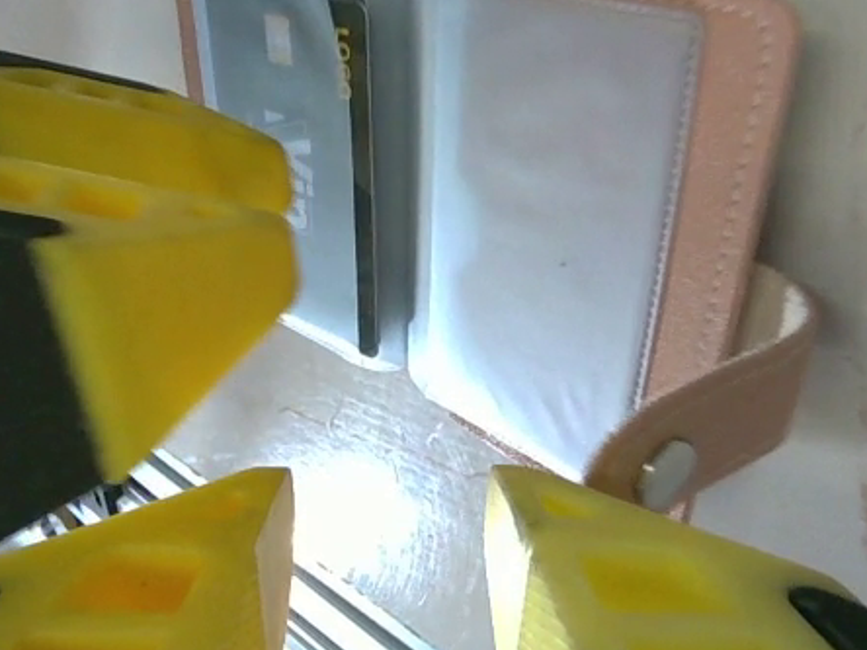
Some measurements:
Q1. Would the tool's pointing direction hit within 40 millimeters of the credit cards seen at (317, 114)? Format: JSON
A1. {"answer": true}

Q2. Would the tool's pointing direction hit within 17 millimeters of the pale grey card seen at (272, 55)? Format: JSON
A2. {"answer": false}

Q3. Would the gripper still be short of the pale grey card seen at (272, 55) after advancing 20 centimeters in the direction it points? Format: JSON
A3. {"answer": false}

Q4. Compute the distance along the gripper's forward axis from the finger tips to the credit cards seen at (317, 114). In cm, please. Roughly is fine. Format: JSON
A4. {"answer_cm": 9}

